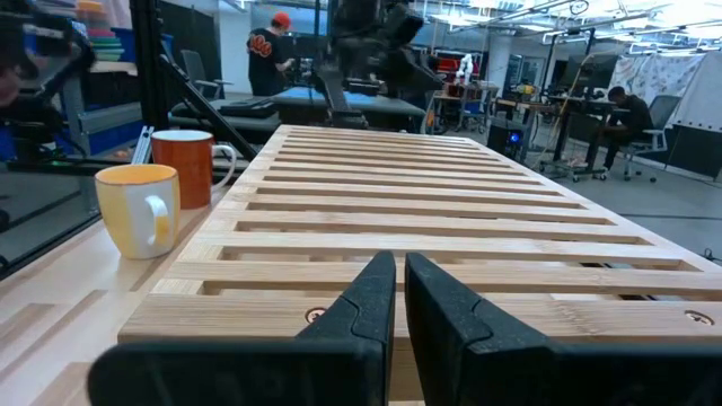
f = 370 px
If the left and right halves of the photo were swapped, would the white handle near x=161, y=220 end up in the left half?
no
Going to the yellow mug and then back again, does the gripper move leftward first, in the camera's view?
yes
Could the gripper sweep through the whole right half of the photo and hit the yellow mug?
no
